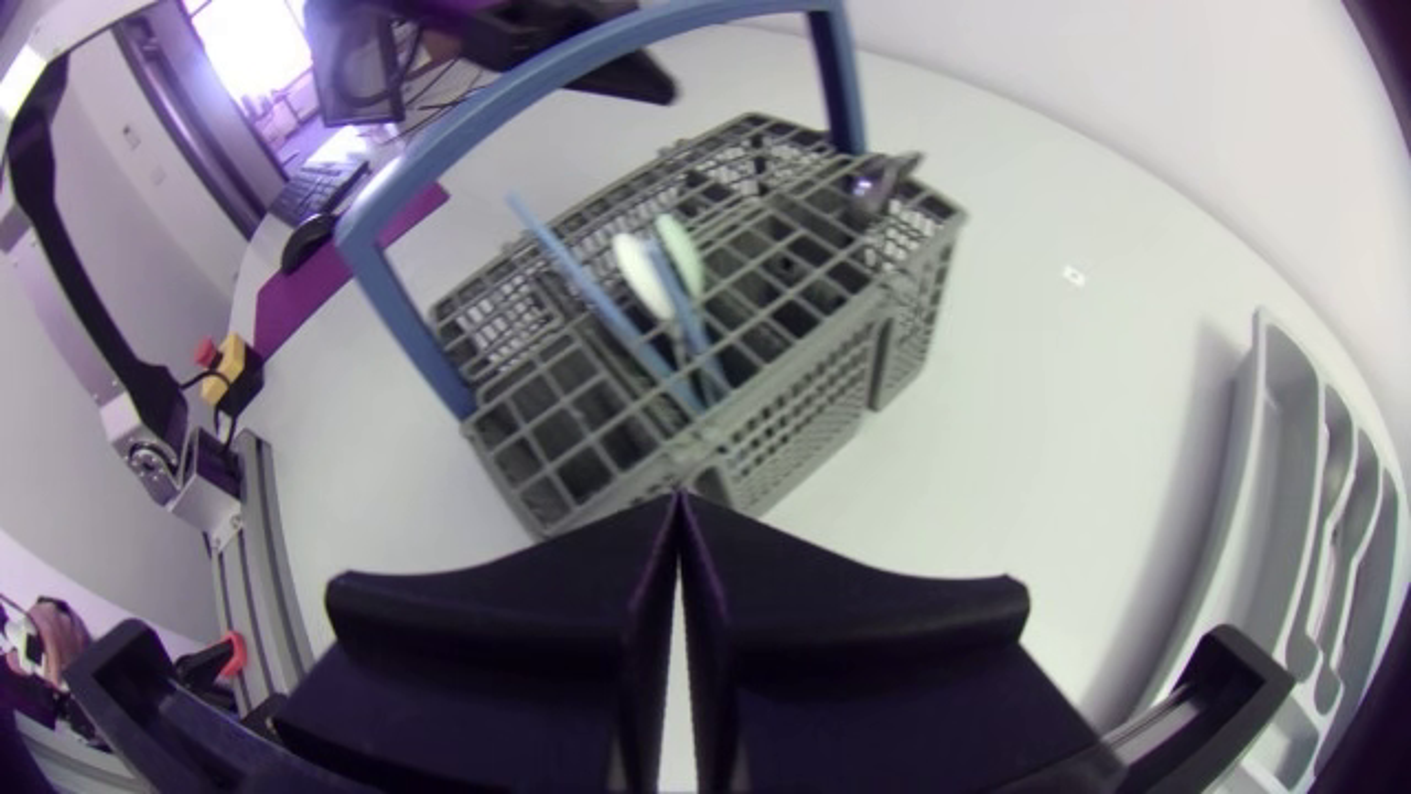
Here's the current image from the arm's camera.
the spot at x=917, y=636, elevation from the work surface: 8.2 in.
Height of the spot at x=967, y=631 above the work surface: 8.2 in.
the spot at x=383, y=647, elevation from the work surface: 8.6 in.
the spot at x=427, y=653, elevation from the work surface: 8.5 in.
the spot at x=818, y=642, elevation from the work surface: 8.3 in.
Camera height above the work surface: 10.1 in.
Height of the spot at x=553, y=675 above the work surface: 8.4 in.
